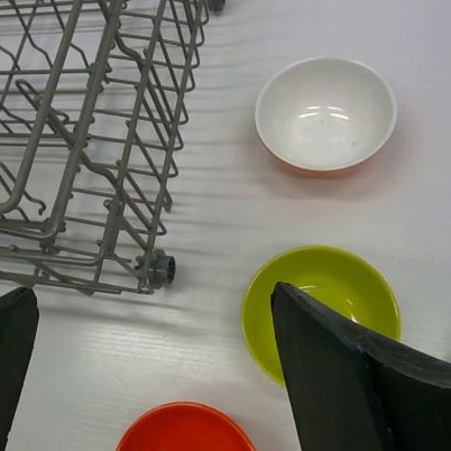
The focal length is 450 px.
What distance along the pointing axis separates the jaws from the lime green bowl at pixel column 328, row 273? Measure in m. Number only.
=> 0.130
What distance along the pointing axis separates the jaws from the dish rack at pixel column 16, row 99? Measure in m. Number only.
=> 0.375
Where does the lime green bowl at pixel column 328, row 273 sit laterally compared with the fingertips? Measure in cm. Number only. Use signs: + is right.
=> 13.6
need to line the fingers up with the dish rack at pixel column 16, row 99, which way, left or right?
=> left
